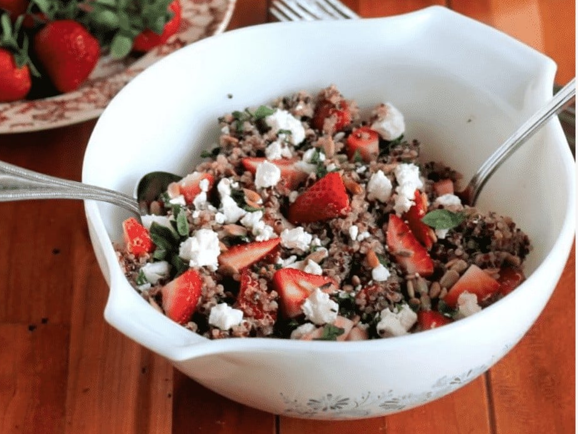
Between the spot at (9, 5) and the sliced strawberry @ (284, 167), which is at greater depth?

spot at (9, 5)

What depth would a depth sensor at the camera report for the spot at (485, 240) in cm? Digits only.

50.9

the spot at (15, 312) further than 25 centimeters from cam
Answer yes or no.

yes

